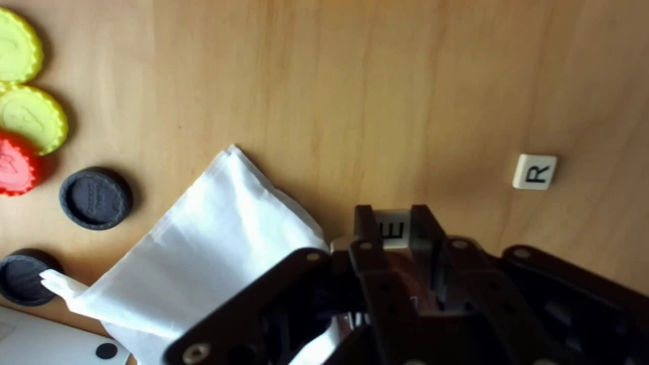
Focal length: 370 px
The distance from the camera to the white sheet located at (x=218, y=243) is 19.6 centimetres.
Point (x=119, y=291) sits 18.1 centimetres from the camera.
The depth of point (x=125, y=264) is 18.9 centimetres.
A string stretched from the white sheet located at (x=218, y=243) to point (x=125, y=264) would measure 4.6 centimetres.
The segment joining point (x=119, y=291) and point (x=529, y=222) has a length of 21.8 centimetres.
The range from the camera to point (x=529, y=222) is 20.9 centimetres.
